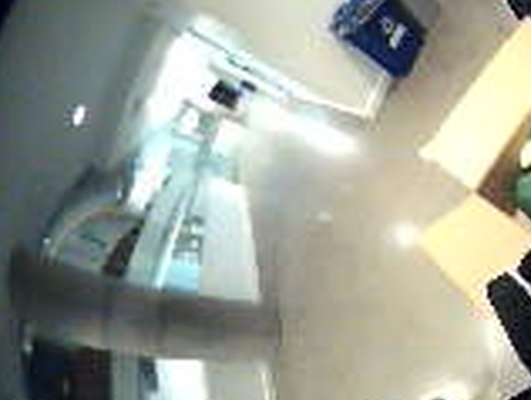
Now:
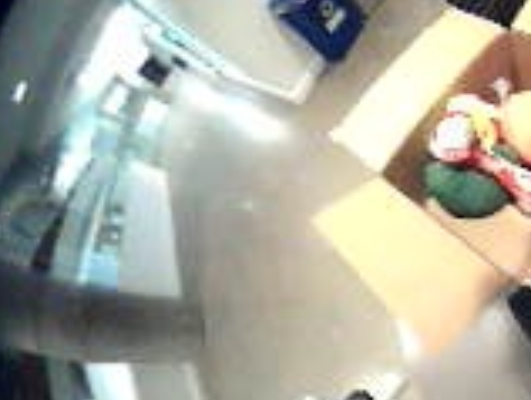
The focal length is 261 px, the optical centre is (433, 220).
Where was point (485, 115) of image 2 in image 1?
out of view
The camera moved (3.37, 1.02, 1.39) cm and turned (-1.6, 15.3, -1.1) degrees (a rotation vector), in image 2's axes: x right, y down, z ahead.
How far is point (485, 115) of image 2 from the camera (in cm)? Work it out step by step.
Same point in image 1: out of view, so can't triangulate
Depth by eye ≈ 34.6 cm
